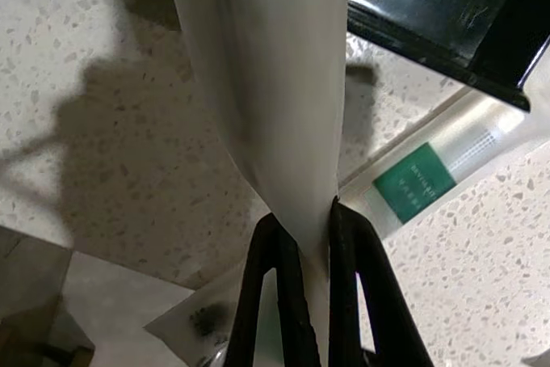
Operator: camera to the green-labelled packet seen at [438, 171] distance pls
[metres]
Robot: approx. 0.221 metres
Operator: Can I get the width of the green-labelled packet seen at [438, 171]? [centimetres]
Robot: approx. 2.8 centimetres
